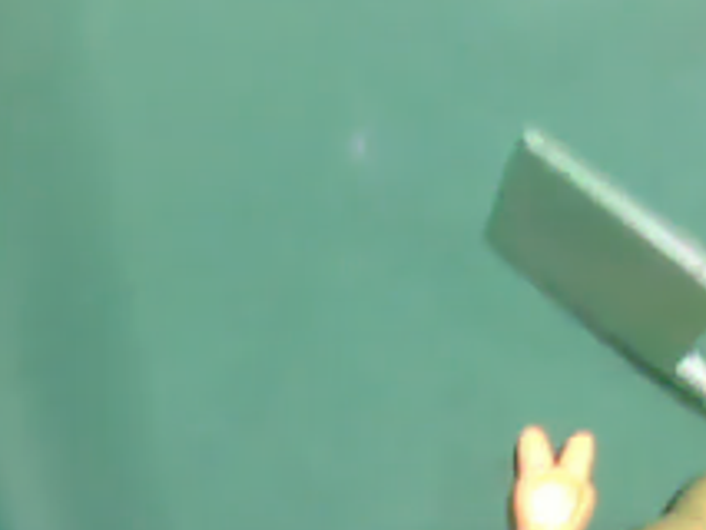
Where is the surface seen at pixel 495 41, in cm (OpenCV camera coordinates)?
(2.5, -3.9, 26.1)

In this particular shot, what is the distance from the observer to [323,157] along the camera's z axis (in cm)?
25.9

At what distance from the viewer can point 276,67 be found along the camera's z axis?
26.0cm

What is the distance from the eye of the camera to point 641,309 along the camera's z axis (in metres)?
0.25

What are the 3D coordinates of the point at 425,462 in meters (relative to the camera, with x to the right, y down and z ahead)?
(0.012, 0.034, 0.253)

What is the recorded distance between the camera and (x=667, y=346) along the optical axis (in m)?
0.25

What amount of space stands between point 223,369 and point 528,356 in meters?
0.05

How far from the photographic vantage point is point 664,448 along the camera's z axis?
253 mm

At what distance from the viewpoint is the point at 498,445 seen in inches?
9.98

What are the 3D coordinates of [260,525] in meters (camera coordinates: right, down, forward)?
(-0.016, 0.044, 0.252)

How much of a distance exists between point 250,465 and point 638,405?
6.7 cm

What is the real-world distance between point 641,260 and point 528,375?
2.8 cm

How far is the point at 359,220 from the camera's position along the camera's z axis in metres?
0.26

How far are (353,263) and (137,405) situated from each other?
0.04 metres

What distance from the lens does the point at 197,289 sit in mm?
256

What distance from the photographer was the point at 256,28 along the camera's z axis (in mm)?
261

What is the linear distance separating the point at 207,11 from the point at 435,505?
93 millimetres

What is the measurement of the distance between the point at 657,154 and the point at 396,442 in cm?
6.7
